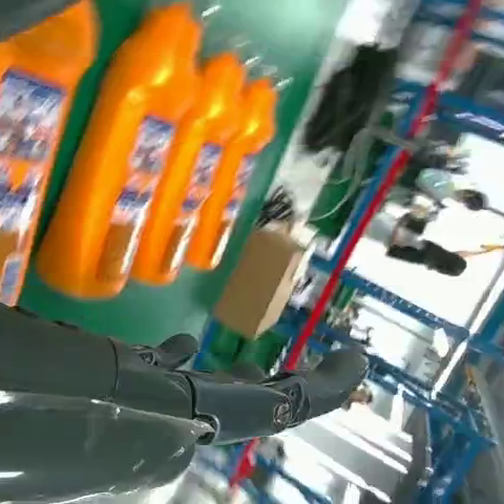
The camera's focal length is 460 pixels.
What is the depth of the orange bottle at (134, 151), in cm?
39.5
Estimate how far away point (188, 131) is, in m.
0.489
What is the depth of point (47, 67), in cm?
27.7
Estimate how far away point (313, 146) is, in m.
1.028
